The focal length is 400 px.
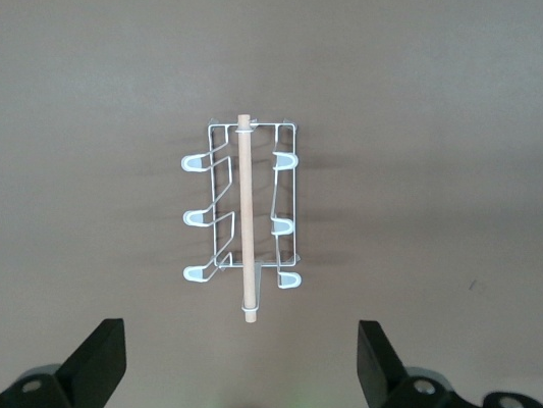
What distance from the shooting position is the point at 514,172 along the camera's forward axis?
0.62 meters

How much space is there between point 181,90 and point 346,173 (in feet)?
0.94

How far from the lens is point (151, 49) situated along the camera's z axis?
0.59 m

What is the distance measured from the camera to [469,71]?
0.59m

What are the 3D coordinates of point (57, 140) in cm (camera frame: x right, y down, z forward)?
(-34.0, -10.1, 61.7)

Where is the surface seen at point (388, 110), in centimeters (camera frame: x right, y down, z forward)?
(17.9, -14.3, 60.2)

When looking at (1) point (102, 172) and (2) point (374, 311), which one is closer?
(1) point (102, 172)

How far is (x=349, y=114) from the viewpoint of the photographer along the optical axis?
60.4 centimetres

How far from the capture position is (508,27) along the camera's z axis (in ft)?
1.88

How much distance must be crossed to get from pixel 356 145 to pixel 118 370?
0.53 meters

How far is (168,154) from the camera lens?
0.62 metres

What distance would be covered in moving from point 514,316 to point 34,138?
2.778 feet

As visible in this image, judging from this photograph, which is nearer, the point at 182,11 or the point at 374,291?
the point at 182,11

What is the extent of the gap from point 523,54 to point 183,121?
1.707 feet

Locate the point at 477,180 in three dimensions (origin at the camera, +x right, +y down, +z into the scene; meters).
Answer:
(0.325, -0.038, 0.625)

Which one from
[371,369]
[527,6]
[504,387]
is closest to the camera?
[371,369]

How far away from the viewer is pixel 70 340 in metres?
0.69

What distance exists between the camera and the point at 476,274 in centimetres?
65.9

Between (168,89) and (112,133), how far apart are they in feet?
0.37

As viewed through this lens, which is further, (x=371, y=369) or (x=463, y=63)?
(x=463, y=63)

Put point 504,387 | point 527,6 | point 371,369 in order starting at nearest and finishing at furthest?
point 371,369, point 527,6, point 504,387

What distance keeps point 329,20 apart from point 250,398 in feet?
2.12

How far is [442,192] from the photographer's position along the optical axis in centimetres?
62.9
